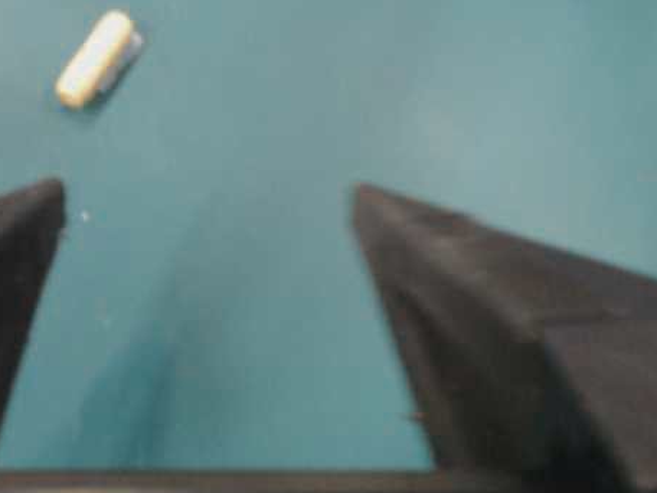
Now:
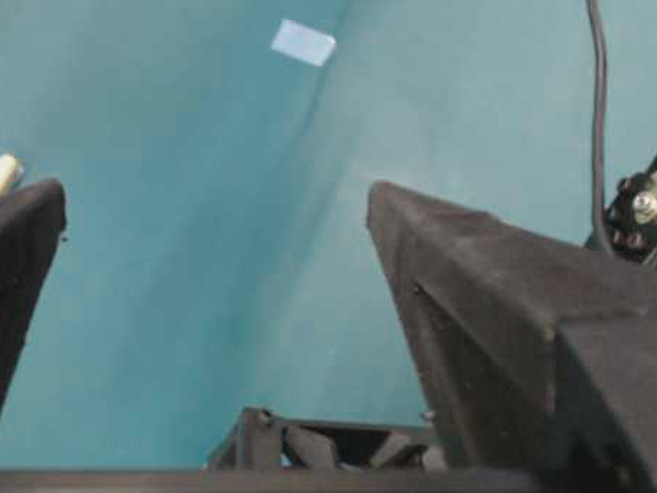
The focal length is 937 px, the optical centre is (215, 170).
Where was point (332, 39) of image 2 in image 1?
out of view
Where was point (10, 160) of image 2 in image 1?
[122, 23]
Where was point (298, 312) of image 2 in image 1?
hidden
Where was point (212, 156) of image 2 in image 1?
[437, 36]
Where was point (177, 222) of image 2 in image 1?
[384, 137]
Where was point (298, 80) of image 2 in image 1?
out of view
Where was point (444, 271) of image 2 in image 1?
on the gripper
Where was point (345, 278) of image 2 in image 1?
[645, 242]
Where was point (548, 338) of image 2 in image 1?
on the gripper
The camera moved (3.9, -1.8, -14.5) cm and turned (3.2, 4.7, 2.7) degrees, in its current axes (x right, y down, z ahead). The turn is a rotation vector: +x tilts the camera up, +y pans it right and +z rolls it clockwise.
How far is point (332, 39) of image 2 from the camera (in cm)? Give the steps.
Match in image 1: out of view, so can't triangulate
Depth by eye ≈ 44.6 cm
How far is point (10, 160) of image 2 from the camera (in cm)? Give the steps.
Match in image 1: (122, 23)
Lens distortion: small
Corrected for the turn = (122, 23) rotated by (-3.2, -4.7, -2.7) degrees = (39, 81)
Parallax in y = 81 - 160 = -79 px
Pixels from centre = 81 - 170 = -89 px
Depth = (focal length · move down - pixels from centre · move ahead) / parallax = (937 · (-1.8) - (-89) · (-14.5)) / (-79) = (-1686.6 - 1290.5) / (-79) = -2977.1 / (-79) = 37.7 cm
